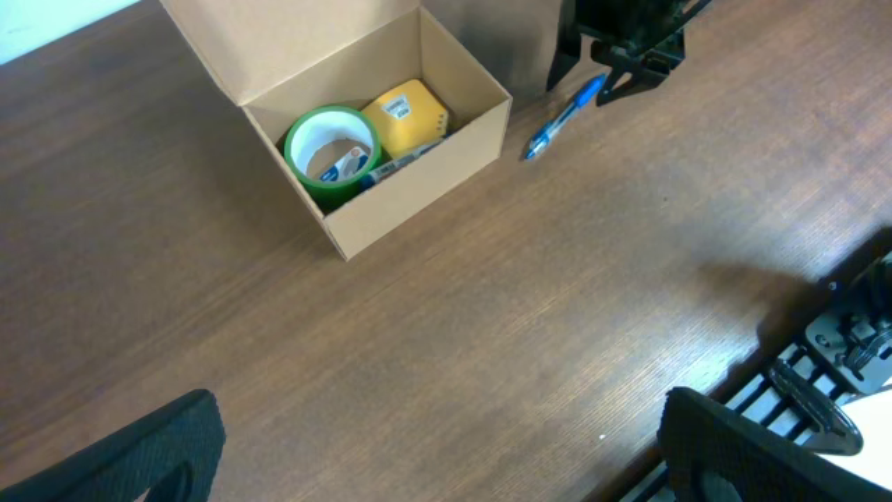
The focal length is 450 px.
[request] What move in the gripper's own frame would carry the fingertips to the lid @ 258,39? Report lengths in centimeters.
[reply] Left by 16.3 cm / up by 6.6 cm / forward by 35.9 cm
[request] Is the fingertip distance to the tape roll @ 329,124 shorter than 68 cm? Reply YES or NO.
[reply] YES
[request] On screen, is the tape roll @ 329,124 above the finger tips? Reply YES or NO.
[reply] YES
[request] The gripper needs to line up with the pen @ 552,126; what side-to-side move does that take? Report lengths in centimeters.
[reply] Right by 11.3 cm
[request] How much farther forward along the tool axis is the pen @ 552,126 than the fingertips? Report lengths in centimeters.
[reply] Roughly 42.1 cm
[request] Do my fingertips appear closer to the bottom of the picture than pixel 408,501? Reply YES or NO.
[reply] NO
